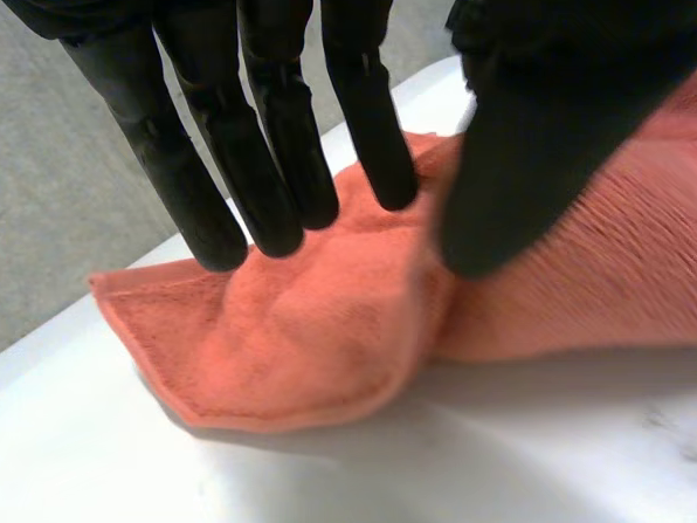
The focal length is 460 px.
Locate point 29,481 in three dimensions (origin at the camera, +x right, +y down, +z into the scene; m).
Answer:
(-0.198, 0.137, 0.279)

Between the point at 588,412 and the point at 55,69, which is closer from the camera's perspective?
the point at 588,412

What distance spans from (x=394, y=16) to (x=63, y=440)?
0.898m

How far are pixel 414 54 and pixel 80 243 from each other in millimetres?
722

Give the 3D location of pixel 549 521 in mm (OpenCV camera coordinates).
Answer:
(62, 80, 140)

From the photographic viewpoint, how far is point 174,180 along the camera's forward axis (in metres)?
0.120

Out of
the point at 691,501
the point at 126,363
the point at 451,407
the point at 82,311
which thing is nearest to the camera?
the point at 691,501

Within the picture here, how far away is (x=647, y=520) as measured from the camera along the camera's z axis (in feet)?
0.424

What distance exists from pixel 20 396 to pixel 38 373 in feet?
0.110

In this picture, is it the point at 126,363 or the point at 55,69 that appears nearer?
the point at 126,363

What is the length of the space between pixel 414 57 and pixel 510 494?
3.095 ft

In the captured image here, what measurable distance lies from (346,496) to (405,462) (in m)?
0.026

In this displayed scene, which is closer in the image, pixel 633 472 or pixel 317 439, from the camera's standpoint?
pixel 633 472

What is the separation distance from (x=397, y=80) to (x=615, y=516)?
2.984 feet

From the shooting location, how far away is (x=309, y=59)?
80.5 cm

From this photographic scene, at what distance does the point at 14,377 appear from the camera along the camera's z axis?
465mm

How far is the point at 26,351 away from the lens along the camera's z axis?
52.8 centimetres

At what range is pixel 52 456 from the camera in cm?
29.4

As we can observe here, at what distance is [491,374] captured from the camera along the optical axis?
7.82 inches

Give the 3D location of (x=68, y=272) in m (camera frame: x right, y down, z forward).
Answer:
(-0.385, 0.015, 0.622)

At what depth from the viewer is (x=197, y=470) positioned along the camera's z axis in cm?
22.3

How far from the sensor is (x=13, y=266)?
585 mm

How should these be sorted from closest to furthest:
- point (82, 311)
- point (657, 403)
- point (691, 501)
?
1. point (691, 501)
2. point (657, 403)
3. point (82, 311)
